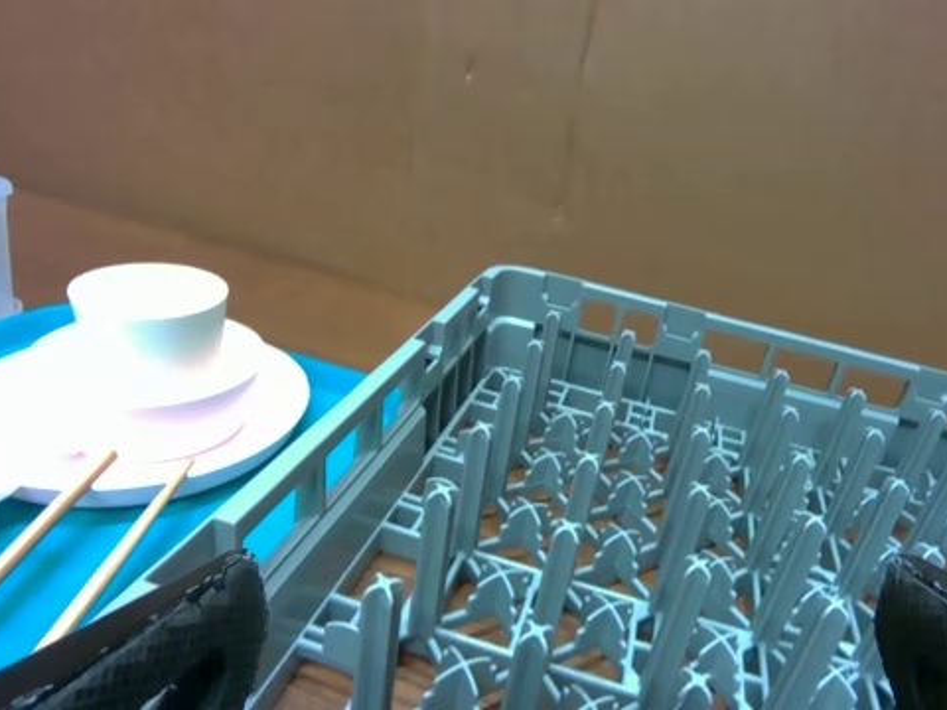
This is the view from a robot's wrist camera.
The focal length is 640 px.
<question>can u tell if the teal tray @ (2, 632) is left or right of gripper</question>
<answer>left</answer>
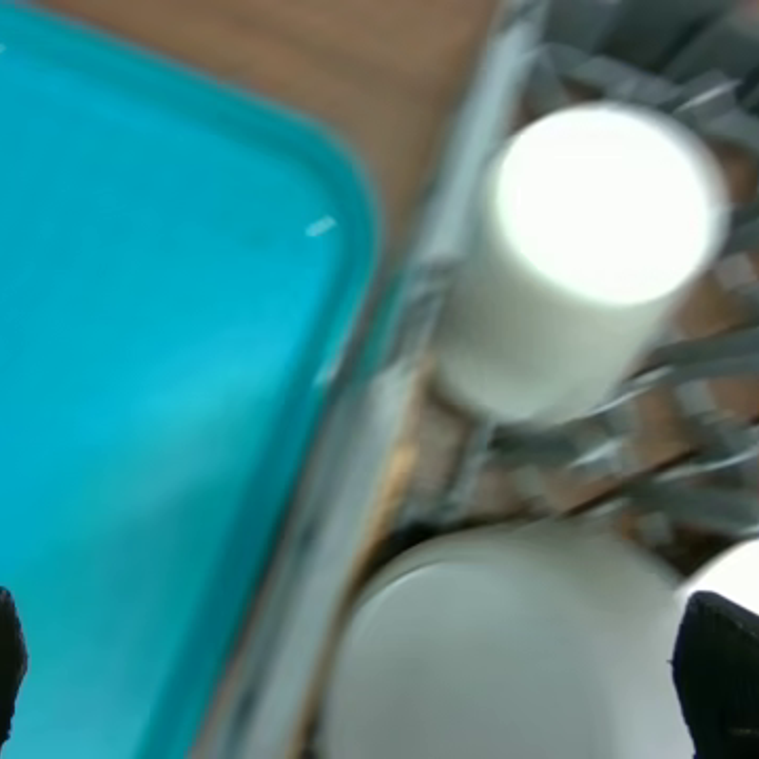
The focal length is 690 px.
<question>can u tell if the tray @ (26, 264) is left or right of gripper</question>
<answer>left</answer>
